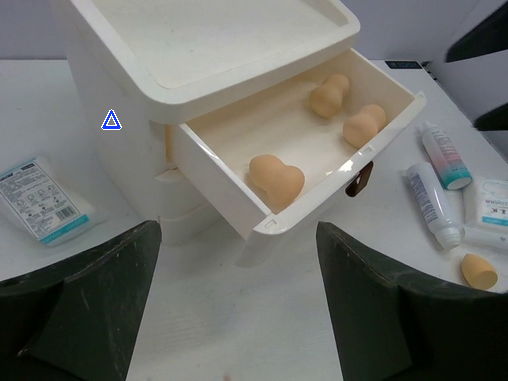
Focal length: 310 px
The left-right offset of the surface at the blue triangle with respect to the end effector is 0.136 m left.
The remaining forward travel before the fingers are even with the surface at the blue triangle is 0.177 m.
